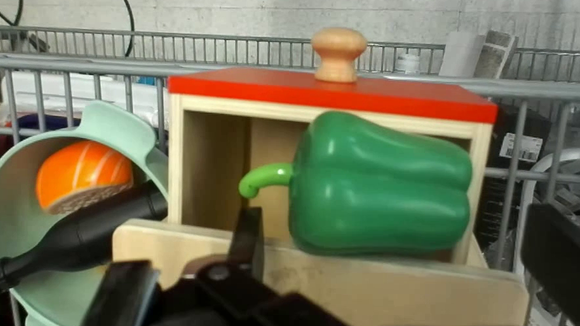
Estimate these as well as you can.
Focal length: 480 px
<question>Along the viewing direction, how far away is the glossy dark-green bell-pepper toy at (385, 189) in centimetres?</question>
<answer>14</answer>
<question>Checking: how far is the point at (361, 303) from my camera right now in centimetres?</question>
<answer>16</answer>
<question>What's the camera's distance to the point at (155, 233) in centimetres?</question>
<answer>17</answer>
